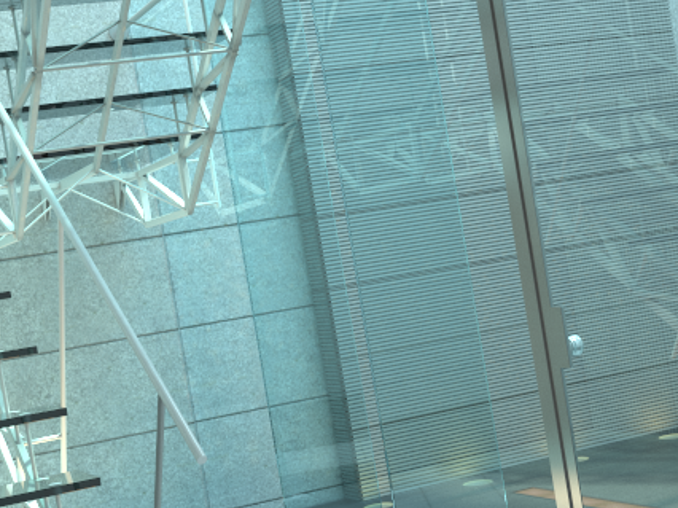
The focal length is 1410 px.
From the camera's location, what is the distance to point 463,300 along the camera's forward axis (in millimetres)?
3675

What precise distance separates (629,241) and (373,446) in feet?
5.10

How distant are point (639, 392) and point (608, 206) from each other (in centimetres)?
40

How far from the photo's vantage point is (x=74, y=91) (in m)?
5.86

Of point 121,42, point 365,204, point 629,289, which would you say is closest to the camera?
point 629,289

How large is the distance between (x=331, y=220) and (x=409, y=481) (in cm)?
84

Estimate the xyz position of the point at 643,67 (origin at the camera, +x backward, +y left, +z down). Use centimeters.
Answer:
(-287, -60, -37)

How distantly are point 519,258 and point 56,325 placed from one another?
2.88 metres

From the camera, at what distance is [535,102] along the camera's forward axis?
3.24 meters

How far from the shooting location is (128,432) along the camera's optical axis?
19.2 ft

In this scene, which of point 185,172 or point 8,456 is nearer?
point 8,456

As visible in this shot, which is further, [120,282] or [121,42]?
[120,282]

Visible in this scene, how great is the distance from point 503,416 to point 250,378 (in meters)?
1.82

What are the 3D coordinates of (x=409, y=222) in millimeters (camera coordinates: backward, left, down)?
(-3887, -192, -86)

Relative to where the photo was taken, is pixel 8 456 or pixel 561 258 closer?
pixel 561 258

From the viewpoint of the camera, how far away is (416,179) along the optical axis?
3817 mm

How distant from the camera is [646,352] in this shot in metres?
2.99

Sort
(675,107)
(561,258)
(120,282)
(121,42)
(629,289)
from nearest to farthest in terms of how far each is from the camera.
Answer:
(675,107) < (629,289) < (561,258) < (121,42) < (120,282)

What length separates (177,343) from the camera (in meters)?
5.96

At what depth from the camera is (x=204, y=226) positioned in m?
5.46

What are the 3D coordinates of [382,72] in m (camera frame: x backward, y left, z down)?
(-3.90, -0.12, -0.50)

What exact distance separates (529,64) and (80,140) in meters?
3.02

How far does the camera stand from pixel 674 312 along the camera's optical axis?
2.89m
